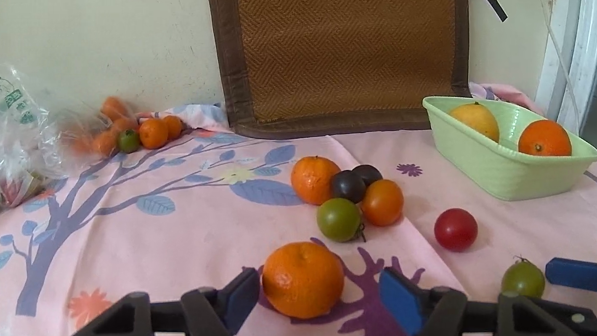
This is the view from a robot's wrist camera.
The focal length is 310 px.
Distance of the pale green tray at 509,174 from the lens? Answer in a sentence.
It's roughly 22.7 centimeters from the lens.
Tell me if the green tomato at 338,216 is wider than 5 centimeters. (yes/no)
No
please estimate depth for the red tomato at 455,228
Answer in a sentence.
It's roughly 18.5 centimeters from the lens.
